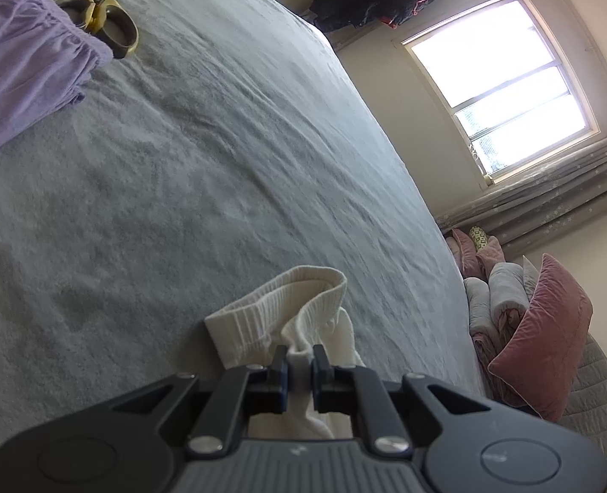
Which is farther away in this picture, the point at (365, 21) or the point at (174, 405)?
It's the point at (365, 21).
How far does the point at (274, 187) sit from the point at (174, 405)?
9.1 inches or so.
camera to the point at (40, 317) distance pls
The camera is 3.3 inches from the point at (40, 317).
For the point at (274, 187) and the point at (494, 239), which is farther from the camera?
Looks like the point at (494, 239).
Answer this for the image: the point at (435, 115) closer to the camera than the point at (58, 350)? True or false?
false
